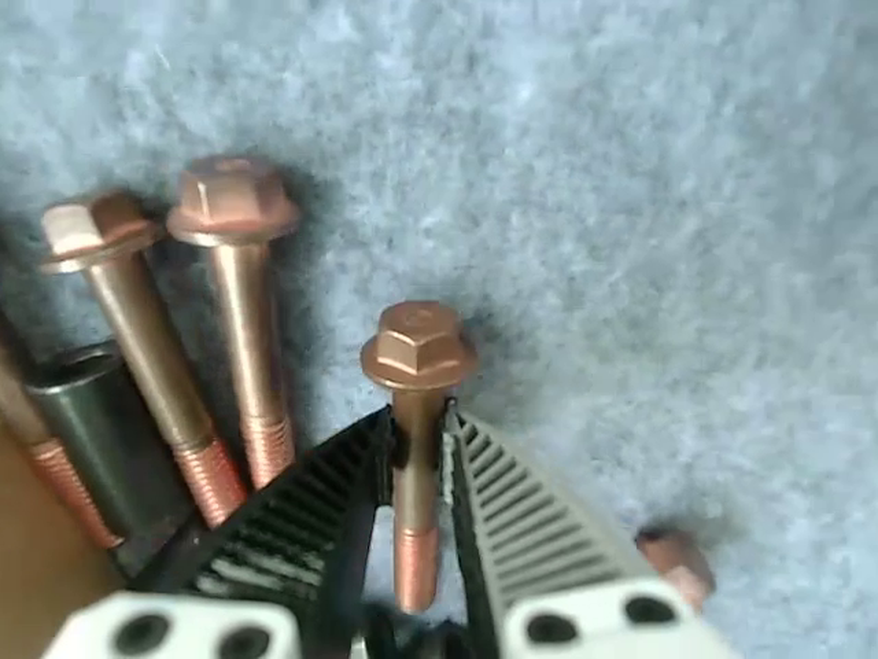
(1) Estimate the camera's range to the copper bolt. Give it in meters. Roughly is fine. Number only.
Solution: 0.10
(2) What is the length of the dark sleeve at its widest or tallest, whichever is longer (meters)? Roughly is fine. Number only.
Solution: 0.04
